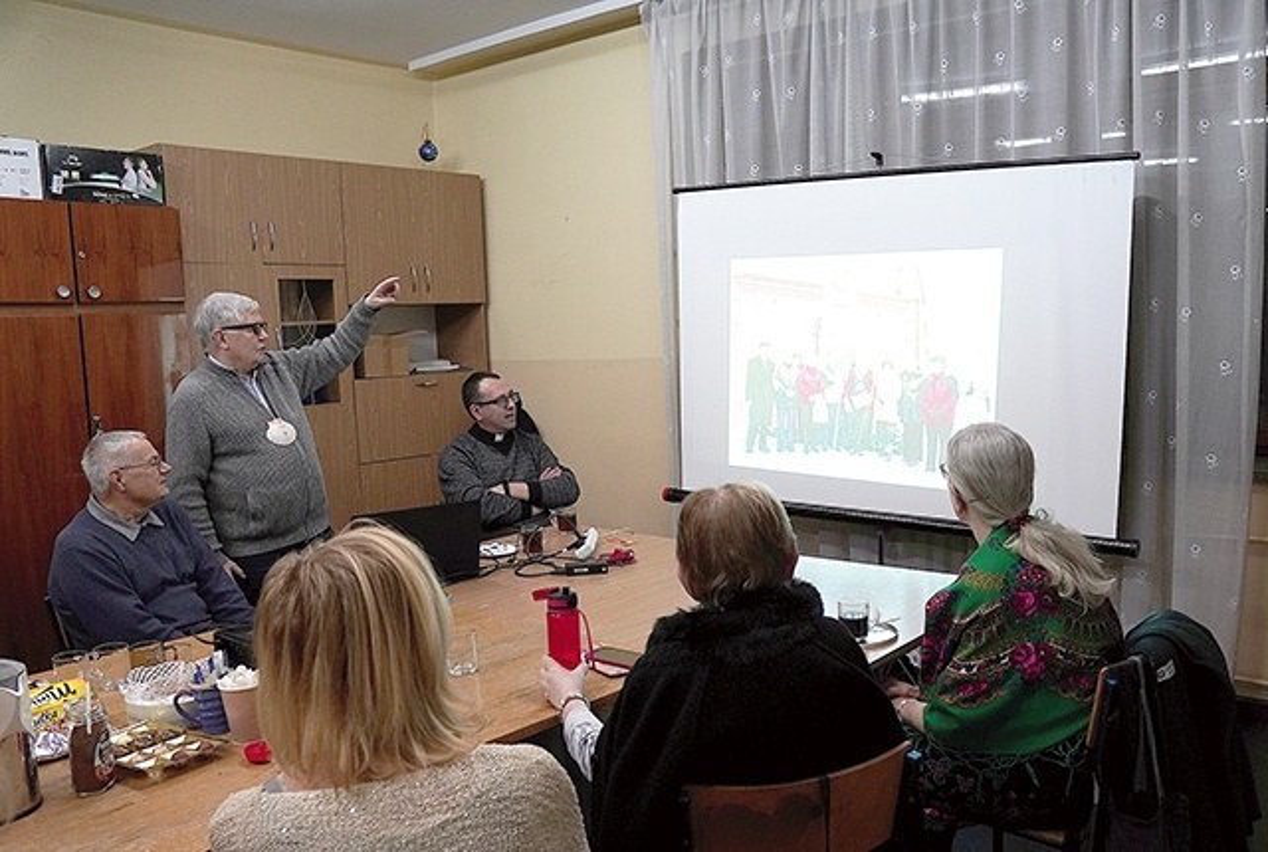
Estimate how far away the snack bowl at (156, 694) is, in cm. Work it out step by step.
Endpoints: (120, 684), (189, 684)
True span ≈ 12.8 cm
Span in pixels = 189 - 120 = 69 px
Focal length ≈ 1000 px
Depth = focal length * true span / span in pixels = 1000 * 12.8 / 69 = 185.5 cm
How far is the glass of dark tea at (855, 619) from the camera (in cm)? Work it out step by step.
Endpoints: (859, 601), (859, 641)
True span ≈ 9.1 cm
Span in pixels = 641 - 601 = 40 px
Depth = focal length * true span / span in pixels = 1000 * 9.1 / 40 = 227.5 cm
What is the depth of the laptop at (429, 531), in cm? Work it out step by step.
Endpoints: (357, 517), (479, 507)
True span ≈ 34.9 cm
Span in pixels = sqrt((479 - 357)^2 + (517 - 507)^2) = 122 px
Depth = focal length * true span / span in pixels = 1000 * 34.9 / 122 = 286.1 cm
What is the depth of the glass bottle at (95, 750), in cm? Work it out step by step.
Endpoints: (86, 693), (101, 793)
True span ≈ 16.0 cm
Span in pixels = sqrt((101 - 86)^2 + (793 - 693)^2) = 101 px
Depth = focal length * true span / span in pixels = 1000 * 16.0 / 101 = 158.4 cm
